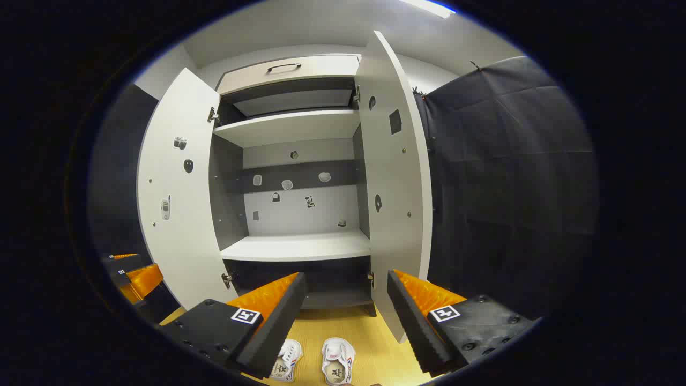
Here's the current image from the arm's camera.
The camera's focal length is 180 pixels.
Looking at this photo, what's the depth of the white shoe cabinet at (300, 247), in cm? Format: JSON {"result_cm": 48.8}
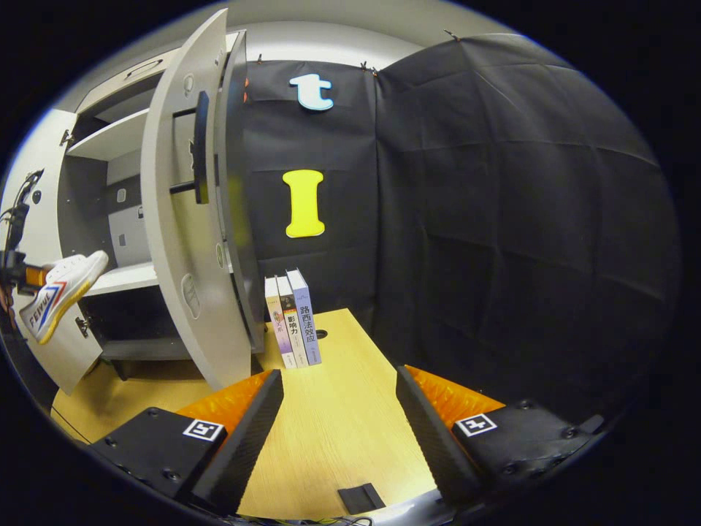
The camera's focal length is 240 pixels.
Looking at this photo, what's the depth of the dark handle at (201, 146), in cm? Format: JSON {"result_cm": 14.7}
